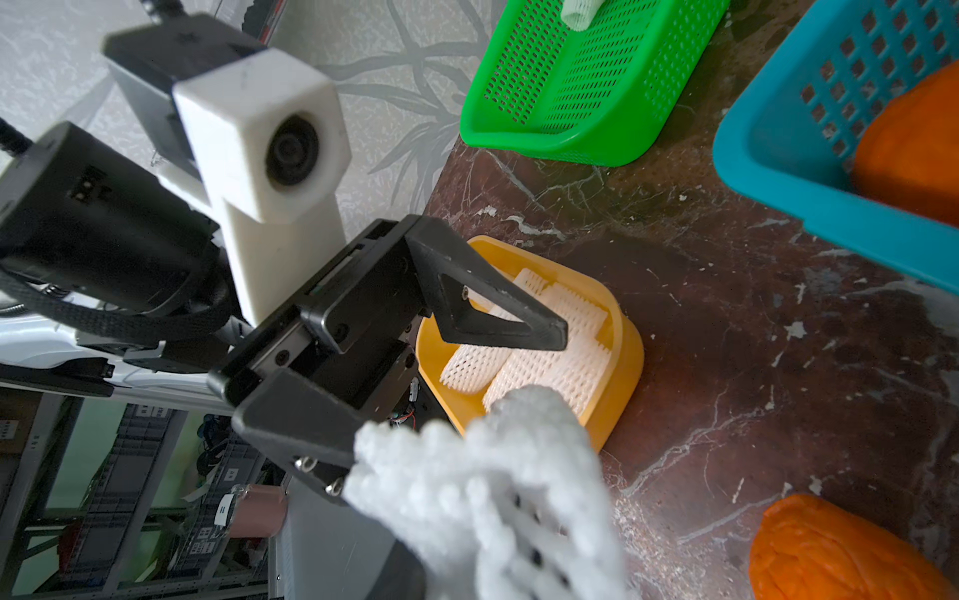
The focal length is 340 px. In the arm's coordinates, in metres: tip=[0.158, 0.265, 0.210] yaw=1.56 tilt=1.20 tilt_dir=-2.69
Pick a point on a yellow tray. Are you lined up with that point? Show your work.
Yellow tray: at (617, 336)
Where the gripper would land if lowered vertically: (714, 505)
Gap right in the image ≈ -0.009 m
Gap up in the image ≈ 0.089 m
Image right, in the arm's axes = (cos(yaw), sin(yaw)) = (cos(1.56), sin(1.56)) = (0.011, 1.000)
Image up, in the arm's axes = (-sin(yaw), cos(yaw)) = (-1.000, 0.011)
Move = gap right × image right + gap up × image up = -0.009 × (0.011, 1.000) + 0.089 × (-1.000, 0.011) = (-0.089, -0.008) m
Goal = tip + move = (0.158, 0.265) + (-0.089, -0.008) = (0.069, 0.257) m
Distance to move = √((-0.089)² + (-0.008)²) = 0.089 m
Lined up (within 0.02 m)? 0.089 ≥ 0.02, so no
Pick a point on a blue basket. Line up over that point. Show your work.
Blue basket: at (860, 48)
Where the gripper would land if lowered vertically: (714, 505)
Gap right in the image ≈ 0.137 m
Gap up in the image ≈ 0.170 m
Image right, in the arm's axes = (cos(yaw), sin(yaw)) = (cos(1.56), sin(1.56)) = (0.011, 1.000)
Image up, in the arm's axes = (-sin(yaw), cos(yaw)) = (-1.000, 0.011)
Move = gap right × image right + gap up × image up = 0.137 × (0.011, 1.000) + 0.170 × (-1.000, 0.011) = (-0.168, 0.139) m
Goal = tip + move = (0.158, 0.265) + (-0.168, 0.139) = (-0.010, 0.404) m
Distance to move = √((-0.168)² + 0.139²) = 0.218 m
Lined up before moving (within 0.02 m)? 0.218 ≥ 0.02, so no
